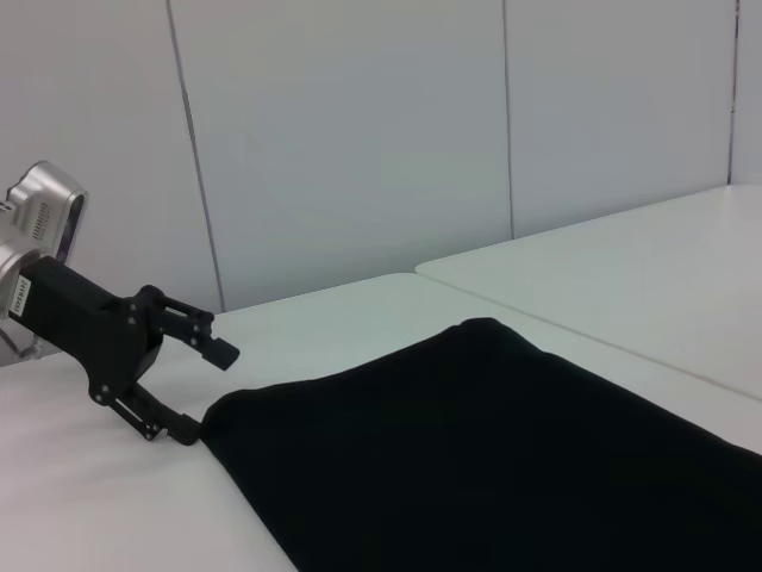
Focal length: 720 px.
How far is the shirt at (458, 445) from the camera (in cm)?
44.1
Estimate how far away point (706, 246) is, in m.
0.827
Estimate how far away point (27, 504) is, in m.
0.433
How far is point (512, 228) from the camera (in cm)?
97.7
